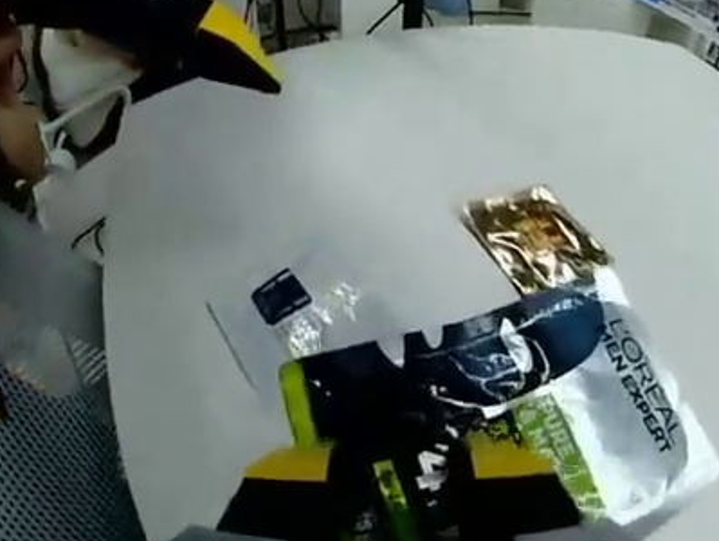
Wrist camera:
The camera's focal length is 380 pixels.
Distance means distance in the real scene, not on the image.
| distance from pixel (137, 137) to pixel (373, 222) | 23.0 cm. |
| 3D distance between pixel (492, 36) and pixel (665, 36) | 282.5 cm. |
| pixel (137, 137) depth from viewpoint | 26.8 cm. |
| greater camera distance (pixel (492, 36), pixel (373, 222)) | Pixel (492, 36). |
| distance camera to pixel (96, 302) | 17.6 cm. |
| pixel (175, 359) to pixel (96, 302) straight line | 7.8 cm. |
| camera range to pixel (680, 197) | 19.9 cm. |
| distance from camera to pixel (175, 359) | 14.8 cm. |
